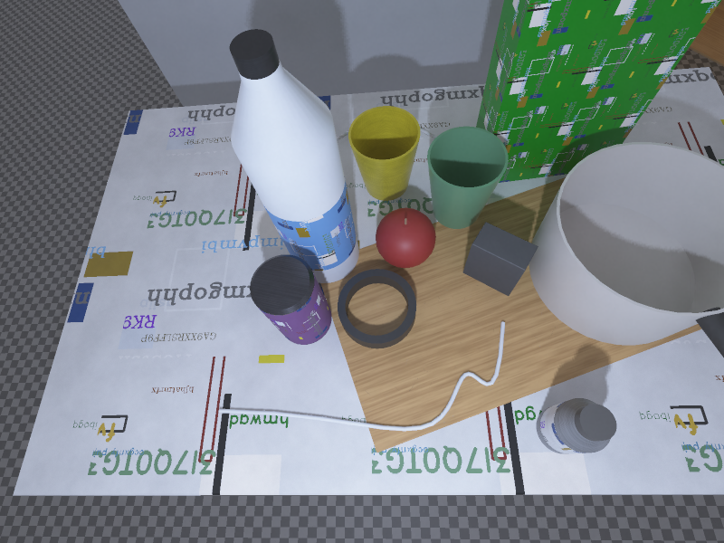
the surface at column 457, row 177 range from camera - 56.1 cm
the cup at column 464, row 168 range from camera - 54.5 cm
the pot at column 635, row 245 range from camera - 52.4 cm
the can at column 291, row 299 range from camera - 40.6 cm
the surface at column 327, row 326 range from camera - 50.1 cm
